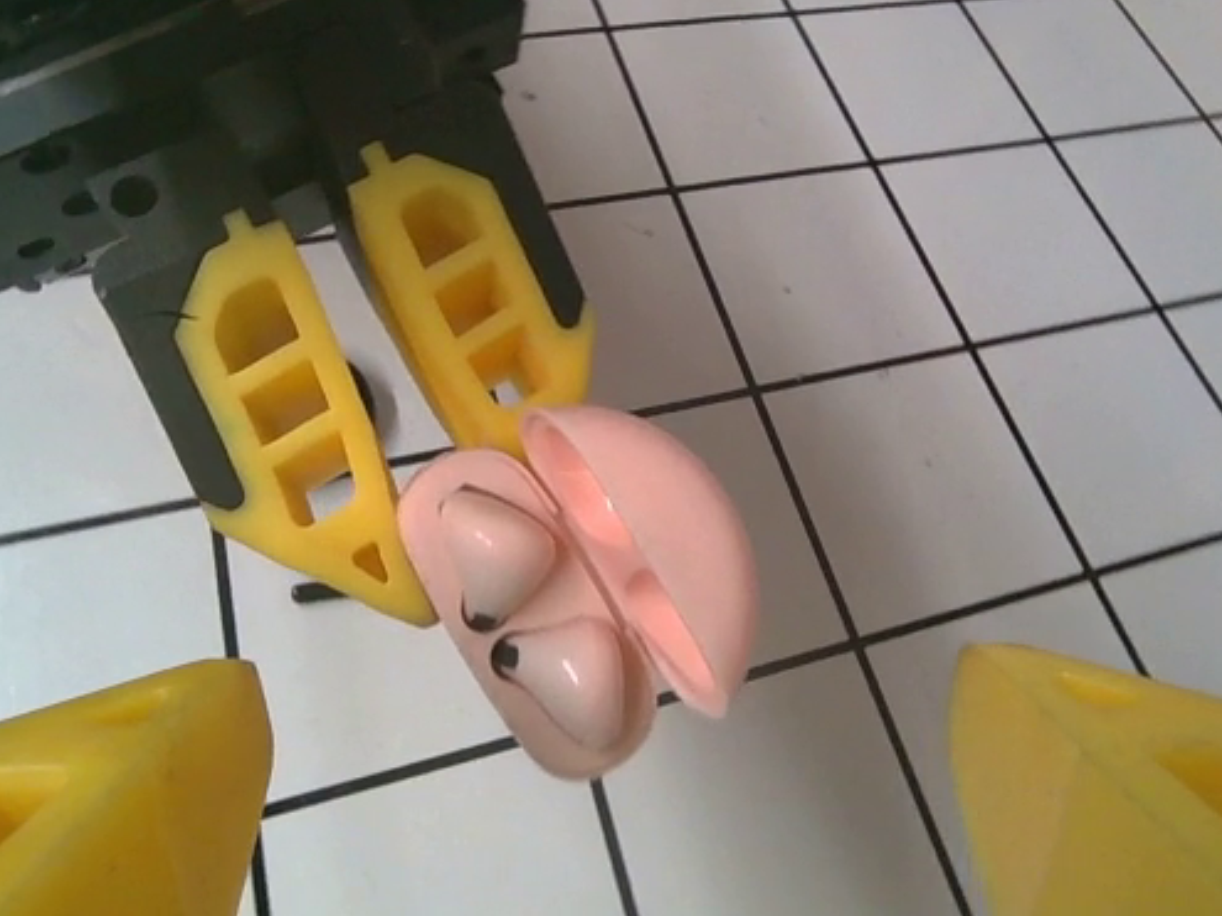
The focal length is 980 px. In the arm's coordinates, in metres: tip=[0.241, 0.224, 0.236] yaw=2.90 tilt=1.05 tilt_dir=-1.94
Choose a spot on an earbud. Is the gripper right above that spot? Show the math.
Earbud: at (569, 665)
Spot straight below the gripper: (542, 773)
Gap right in the image ~ 0.002 m
Gap up in the image ~ 0.012 m
Image right, in the arm's axes = (cos(yaw), sin(yaw)) = (cos(2.90), sin(2.90)) = (-0.971, 0.239)
Image up, in the arm's axes = (-sin(yaw), cos(yaw)) = (-0.239, -0.971)
Move = gap right * image right + gap up * image up = 0.002 * (-0.971, 0.239) + 0.012 * (-0.239, -0.971) = (-0.005, -0.011) m
New position = tip + move = (0.241, 0.224) + (-0.005, -0.011) = (0.236, 0.213) m
Distance to move = sqrt((-0.005)**2 + (-0.011)**2) = 0.012 m
Lined up (within 0.02 m)? 0.012 < 0.02, so yes
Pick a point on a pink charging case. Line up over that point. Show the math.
Pink charging case: at (591, 578)
Spot straight below the gripper: (542, 773)
Gap right in the image ~ 0.005 m
Gap up in the image ~ 0.024 m
Image right, in the arm's axes = (cos(yaw), sin(yaw)) = (cos(2.90), sin(2.90)) = (-0.971, 0.239)
Image up, in the arm's axes = (-sin(yaw), cos(yaw)) = (-0.239, -0.971)
Move = gap right * image right + gap up * image up = 0.005 * (-0.971, 0.239) + 0.024 * (-0.239, -0.971) = (-0.011, -0.022) m
New position = tip + move = (0.241, 0.224) + (-0.011, -0.022) = (0.230, 0.202) m
Distance to move = sqrt((-0.011)**2 + (-0.022)**2) = 0.025 m
Lined up to begin with (within 0.02 m)? 0.025 >= 0.02, so no
